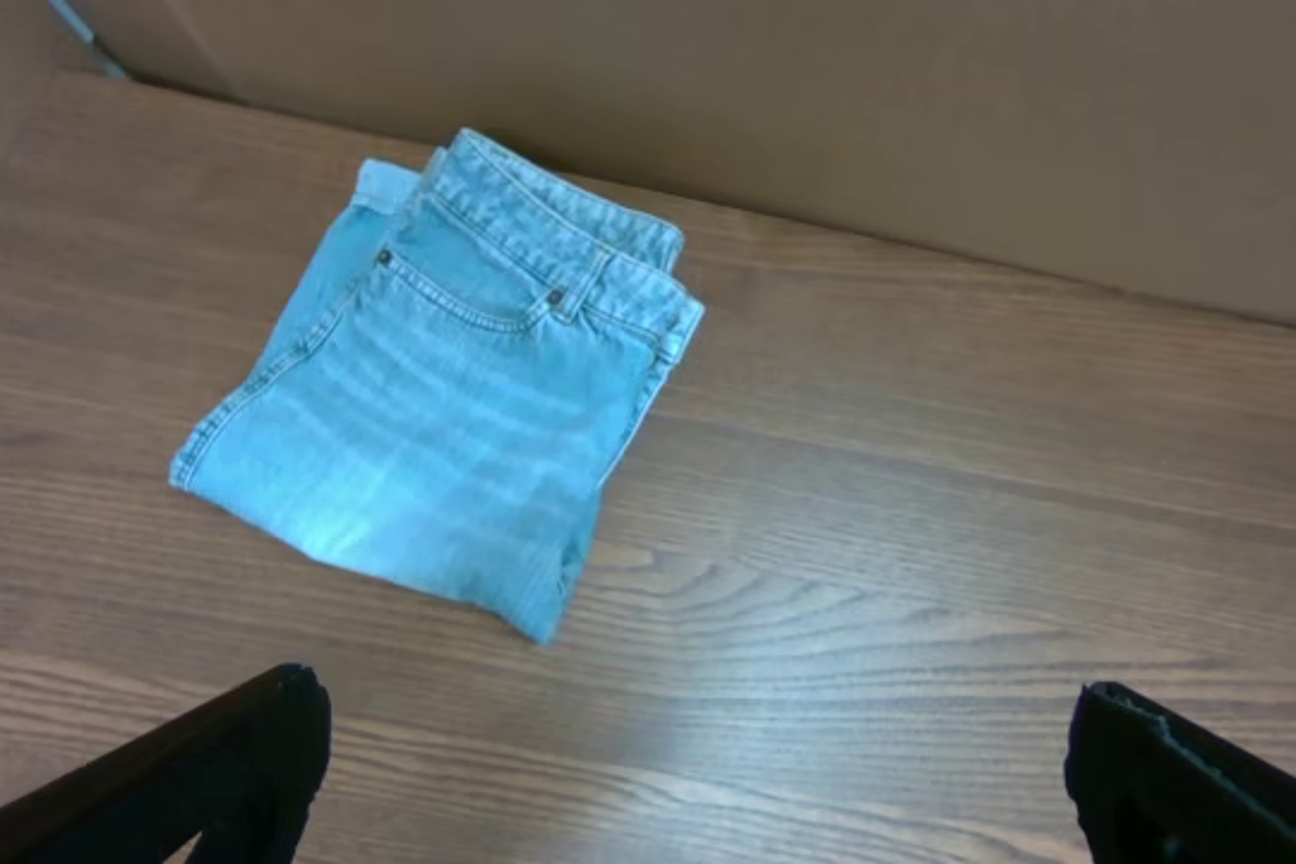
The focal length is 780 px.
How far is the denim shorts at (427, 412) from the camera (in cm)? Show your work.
Actual size ≈ 26.1 cm
Endpoints: (353, 569), (541, 172)
Size in pixels = √((541 - 353)² + (569 - 172)²) = 439 px
Distance from the camera = focal length × actual size / size in pixels = 780 × 26.1 / 439 = 46.4 cm
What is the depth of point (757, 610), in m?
0.473
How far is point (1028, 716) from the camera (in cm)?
47.1
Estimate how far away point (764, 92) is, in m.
0.445
